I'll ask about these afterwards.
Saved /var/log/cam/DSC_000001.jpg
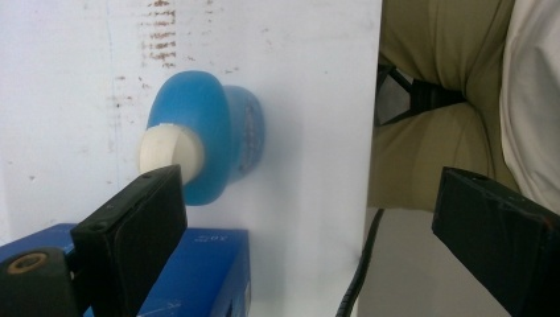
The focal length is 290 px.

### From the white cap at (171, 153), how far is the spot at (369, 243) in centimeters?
Roughly 28.2 cm

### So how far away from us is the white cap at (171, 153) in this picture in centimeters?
Roughly 13.7 cm

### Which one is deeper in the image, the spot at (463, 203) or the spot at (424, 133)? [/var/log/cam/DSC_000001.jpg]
The spot at (424, 133)

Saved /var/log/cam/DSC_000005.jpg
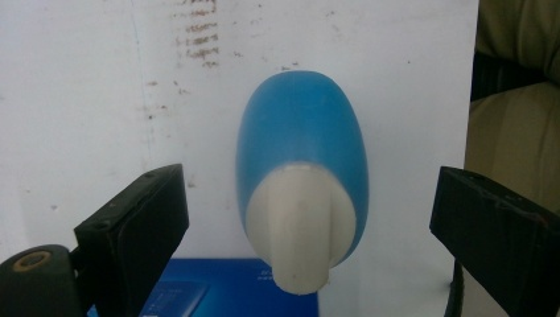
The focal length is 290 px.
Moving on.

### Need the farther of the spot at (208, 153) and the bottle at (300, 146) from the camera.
The spot at (208, 153)

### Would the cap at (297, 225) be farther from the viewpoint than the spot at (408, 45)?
No

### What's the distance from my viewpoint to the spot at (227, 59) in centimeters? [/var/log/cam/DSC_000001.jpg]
Roughly 31.6 cm

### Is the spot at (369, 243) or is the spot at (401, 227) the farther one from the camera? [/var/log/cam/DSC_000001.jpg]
The spot at (401, 227)

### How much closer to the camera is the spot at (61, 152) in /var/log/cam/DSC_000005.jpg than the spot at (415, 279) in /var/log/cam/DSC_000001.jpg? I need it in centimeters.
69.3 cm

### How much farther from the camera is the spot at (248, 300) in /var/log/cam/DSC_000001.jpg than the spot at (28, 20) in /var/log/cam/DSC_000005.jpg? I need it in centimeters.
7.4 cm

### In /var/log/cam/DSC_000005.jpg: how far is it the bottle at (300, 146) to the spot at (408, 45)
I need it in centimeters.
Roughly 20.2 cm

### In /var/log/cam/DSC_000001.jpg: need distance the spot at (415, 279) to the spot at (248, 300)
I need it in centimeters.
Roughly 85.5 cm

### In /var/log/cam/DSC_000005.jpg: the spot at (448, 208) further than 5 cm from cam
Yes

